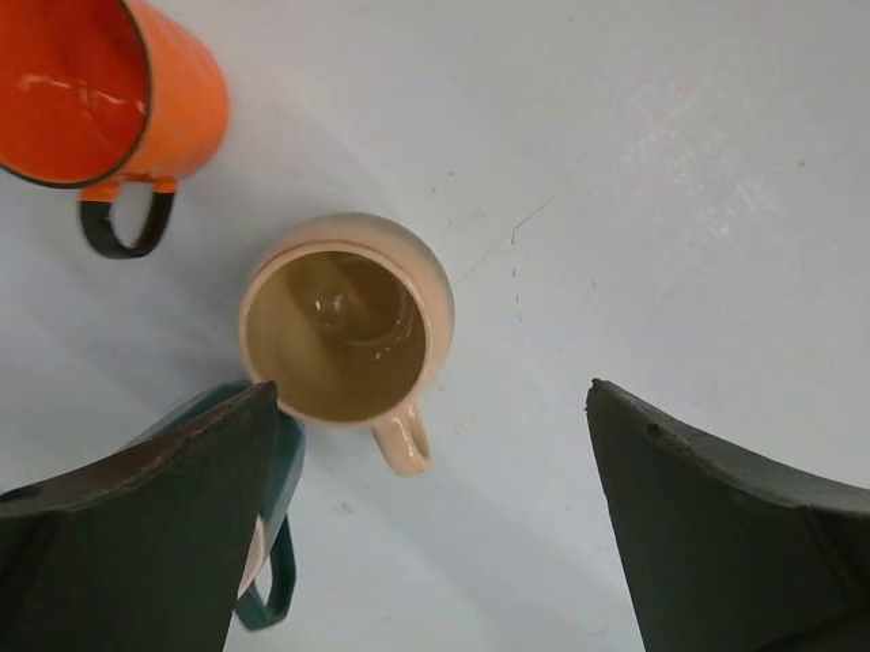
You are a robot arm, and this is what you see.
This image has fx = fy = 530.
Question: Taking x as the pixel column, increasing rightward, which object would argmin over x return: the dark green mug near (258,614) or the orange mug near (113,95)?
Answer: the orange mug

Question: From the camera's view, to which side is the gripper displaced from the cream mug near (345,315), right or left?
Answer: right

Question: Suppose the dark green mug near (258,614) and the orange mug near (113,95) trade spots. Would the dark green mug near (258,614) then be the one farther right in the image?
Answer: no

